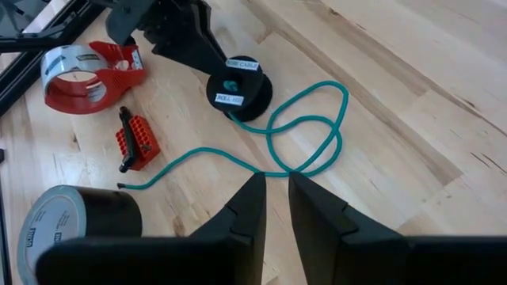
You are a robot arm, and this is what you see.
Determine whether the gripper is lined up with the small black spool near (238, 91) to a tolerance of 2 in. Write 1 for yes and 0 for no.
1
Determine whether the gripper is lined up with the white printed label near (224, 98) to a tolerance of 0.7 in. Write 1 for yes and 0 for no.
0
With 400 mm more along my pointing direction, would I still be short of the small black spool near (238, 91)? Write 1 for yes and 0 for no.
0
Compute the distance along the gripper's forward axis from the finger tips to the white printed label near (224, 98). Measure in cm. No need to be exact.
17
